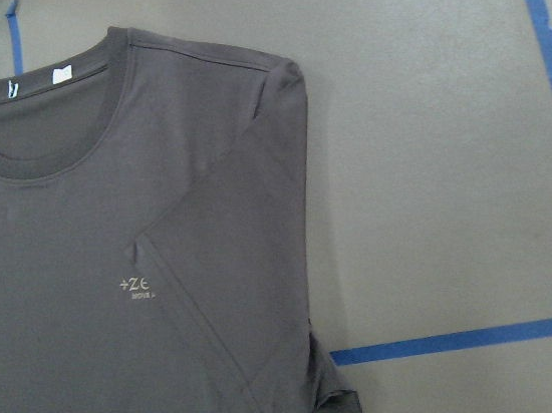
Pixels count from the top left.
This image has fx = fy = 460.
| the surface at 249,114 distance from viewpoint | 0.337 m. |
| straight-line distance the surface at 520,15 to the surface at 249,114 | 0.185 m. |
| 3D distance between the surface at 183,317 and the surface at 3,13 | 0.330 m. |
| the surface at 520,15-the surface at 3,13 closer to camera | The surface at 520,15. |
| dist the surface at 516,50 to the surface at 537,64 | 0.015 m. |
